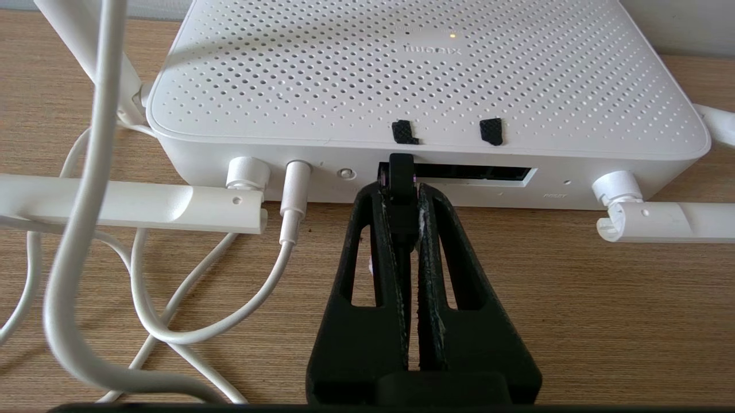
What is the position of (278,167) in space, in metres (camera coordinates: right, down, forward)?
(-0.031, -0.015, 0.128)

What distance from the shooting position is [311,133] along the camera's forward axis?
0.398ft

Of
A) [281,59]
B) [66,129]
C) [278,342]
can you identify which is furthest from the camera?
[66,129]

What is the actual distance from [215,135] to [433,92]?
0.076 meters

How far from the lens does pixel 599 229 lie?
5.26 inches

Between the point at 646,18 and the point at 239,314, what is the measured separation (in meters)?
0.254

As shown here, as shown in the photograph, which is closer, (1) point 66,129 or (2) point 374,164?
(2) point 374,164

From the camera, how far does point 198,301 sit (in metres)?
0.124

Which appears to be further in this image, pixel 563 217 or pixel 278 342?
pixel 563 217

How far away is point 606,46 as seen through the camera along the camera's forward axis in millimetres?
157

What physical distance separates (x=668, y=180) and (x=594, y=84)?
45mm

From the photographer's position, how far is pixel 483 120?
0.414 feet

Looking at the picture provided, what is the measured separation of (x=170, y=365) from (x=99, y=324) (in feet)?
0.091

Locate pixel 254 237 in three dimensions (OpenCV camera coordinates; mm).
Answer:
(-43, 10, 139)

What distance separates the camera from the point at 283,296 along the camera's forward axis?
126 millimetres

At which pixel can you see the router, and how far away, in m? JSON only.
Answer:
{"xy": [425, 75], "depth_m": 0.138}

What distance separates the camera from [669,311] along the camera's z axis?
0.424 ft

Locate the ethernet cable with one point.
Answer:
(399, 189)

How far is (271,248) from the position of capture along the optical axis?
0.448 ft
